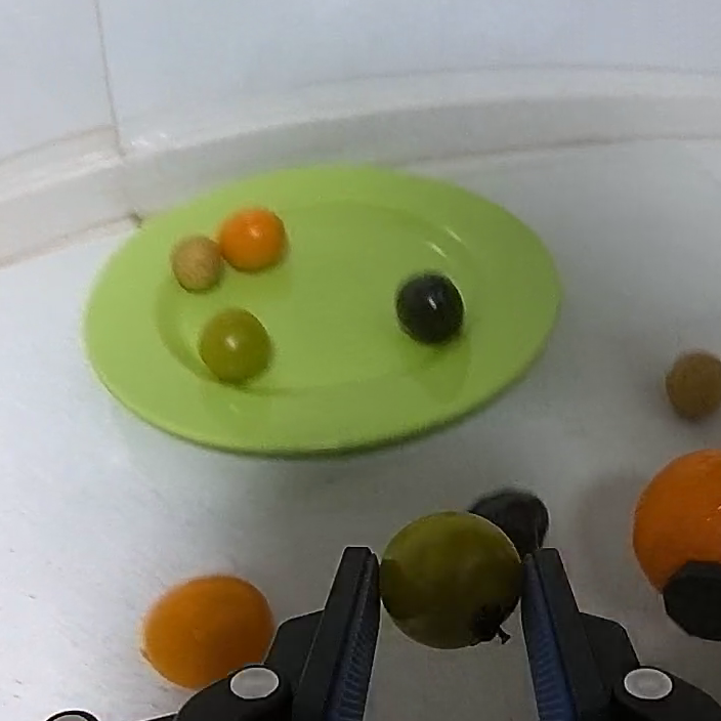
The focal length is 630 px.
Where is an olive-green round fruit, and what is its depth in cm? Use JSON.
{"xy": [448, 578], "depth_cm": 11.3}
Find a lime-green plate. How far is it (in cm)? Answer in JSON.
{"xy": [345, 379], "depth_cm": 24.8}
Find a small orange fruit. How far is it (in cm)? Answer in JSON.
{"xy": [209, 629], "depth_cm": 14.8}
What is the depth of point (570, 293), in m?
0.310
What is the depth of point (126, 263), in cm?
27.8
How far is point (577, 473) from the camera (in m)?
0.228
